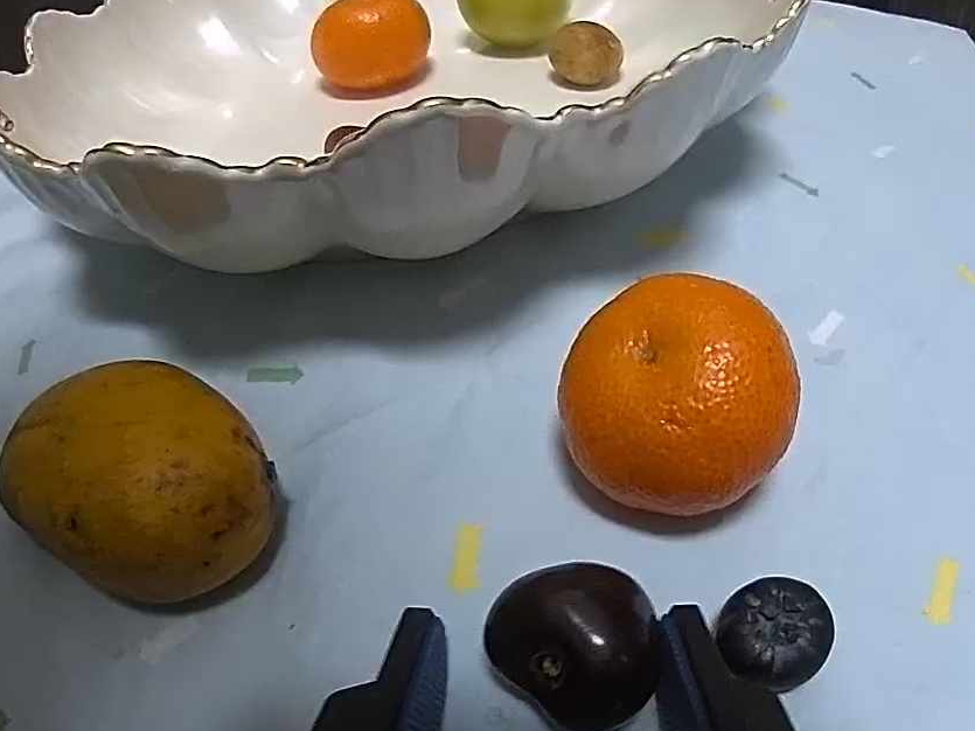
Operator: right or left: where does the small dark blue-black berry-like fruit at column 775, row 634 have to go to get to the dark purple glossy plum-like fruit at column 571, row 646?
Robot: left
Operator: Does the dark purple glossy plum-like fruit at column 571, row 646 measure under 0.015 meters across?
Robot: nope
